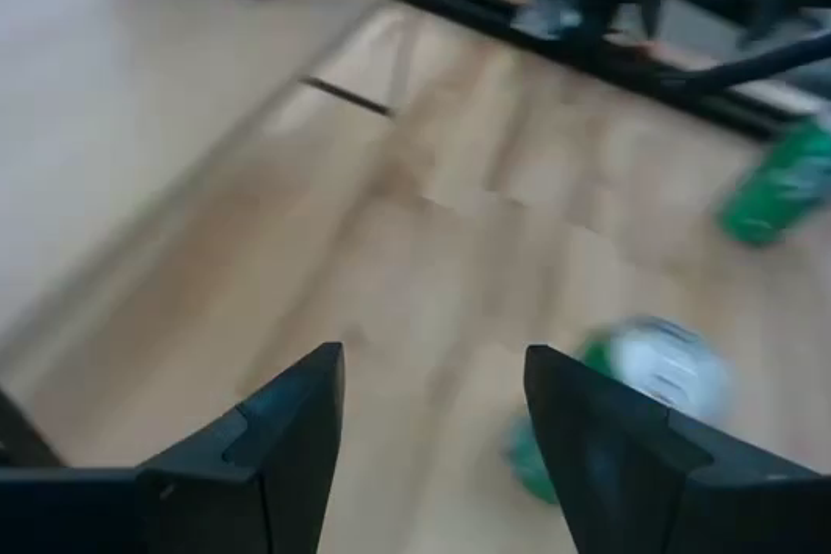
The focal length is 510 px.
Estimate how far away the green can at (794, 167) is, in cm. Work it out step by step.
Physical size ≈ 6.3 cm
Edge pixels: (777, 144), (822, 204)
Size in the image = sqrt((822 - 777)^2 + (204 - 144)^2) = 75 px
Depth = focal length * physical size / size in the image = 510 * 6.3 / 75 = 42.8 cm
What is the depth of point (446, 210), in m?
0.427
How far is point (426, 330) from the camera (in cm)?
35.1
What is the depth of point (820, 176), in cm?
40.9
